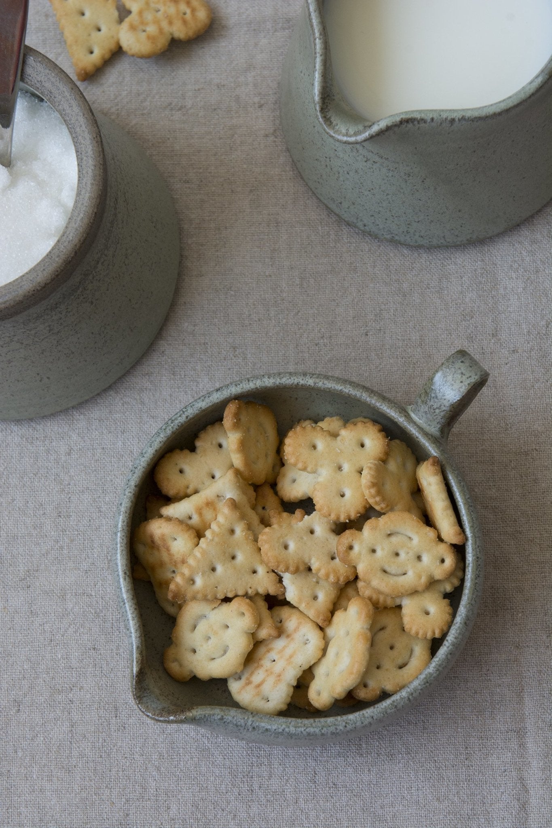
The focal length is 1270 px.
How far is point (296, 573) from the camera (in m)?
0.423
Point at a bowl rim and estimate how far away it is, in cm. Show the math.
Position in the image: (324, 723)
Endpoints: (268, 375), (331, 739)
Span in the image = √((331 − 268)² + (739 − 375)²) = 369 px
Physical span ≈ 11.6 cm
Depth = focal length × physical span / span in the image = 1270 × 11.6 / 369 = 39.9 cm
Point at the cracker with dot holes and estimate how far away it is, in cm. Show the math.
Position in the image: (224, 563)
Endpoints: (172, 600), (255, 541)
Span in the image = √((255 − 172)² + (600 − 541)²) = 102 px
Physical span ≈ 3.4 cm
Depth = focal length × physical span / span in the image = 1270 × 3.4 / 102 = 42.3 cm
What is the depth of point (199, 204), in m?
0.475
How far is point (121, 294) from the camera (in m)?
0.432
